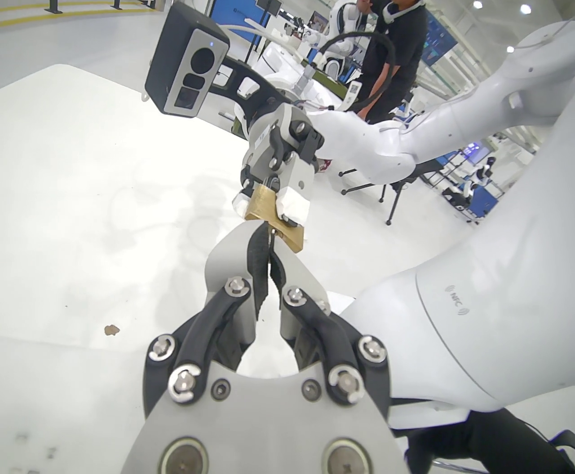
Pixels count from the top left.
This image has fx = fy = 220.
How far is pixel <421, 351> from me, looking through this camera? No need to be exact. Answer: 272 mm
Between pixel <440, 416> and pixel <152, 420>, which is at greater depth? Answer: Pixel <440, 416>
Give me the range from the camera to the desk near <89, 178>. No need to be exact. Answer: 316 mm
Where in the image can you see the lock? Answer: <269, 212>
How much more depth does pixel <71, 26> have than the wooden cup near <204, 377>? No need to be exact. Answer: Not in frame
